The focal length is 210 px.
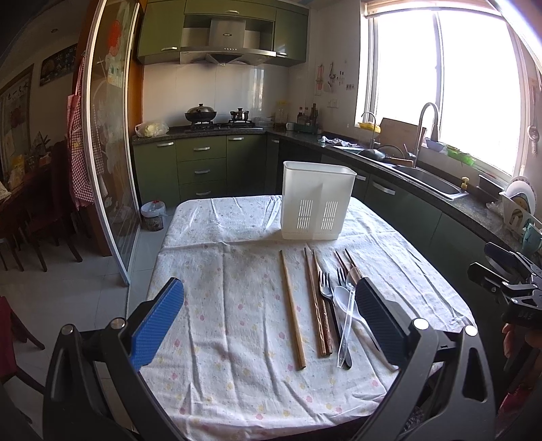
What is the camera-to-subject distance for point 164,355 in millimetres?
205

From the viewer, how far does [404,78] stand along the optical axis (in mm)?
1062

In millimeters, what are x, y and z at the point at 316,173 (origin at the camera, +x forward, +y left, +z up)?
(379, -88, 92)

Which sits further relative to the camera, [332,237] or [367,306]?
[332,237]

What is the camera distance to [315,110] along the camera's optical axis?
1894 mm

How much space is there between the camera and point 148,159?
5.230 feet

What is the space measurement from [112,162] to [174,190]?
78.1 cm

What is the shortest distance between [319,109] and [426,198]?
1.70 m

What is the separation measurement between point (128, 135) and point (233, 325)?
1.83m

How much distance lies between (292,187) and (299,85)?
2.28 metres

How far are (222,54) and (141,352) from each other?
226.9 centimetres

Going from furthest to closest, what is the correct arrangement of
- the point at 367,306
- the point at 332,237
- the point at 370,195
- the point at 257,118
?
the point at 257,118, the point at 370,195, the point at 332,237, the point at 367,306

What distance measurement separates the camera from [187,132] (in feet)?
5.52

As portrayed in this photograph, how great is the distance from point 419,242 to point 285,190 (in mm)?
659

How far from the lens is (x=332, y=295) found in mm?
314

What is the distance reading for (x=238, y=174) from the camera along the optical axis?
2035 millimetres

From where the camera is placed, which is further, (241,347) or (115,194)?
(115,194)

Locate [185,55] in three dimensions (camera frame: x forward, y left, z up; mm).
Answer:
(1373, 786, 1572)

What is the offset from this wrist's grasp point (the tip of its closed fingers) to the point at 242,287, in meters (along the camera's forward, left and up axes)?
(0.198, 0.043, -0.072)

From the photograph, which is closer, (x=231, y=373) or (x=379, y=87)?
(x=231, y=373)

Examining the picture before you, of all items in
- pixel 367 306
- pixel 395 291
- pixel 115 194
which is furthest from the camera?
pixel 115 194

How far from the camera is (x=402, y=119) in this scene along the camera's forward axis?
1.23m

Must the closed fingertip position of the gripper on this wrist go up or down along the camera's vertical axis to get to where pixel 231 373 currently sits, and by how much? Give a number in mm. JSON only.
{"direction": "down", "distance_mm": 146}

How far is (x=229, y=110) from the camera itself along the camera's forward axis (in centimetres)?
214.5

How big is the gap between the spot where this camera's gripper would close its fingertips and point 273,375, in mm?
164

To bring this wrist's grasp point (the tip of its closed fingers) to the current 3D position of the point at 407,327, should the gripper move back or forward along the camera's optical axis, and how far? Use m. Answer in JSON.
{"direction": "back", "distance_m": 0.066}

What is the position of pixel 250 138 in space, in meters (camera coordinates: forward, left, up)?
(1.887, 0.183, 0.799)
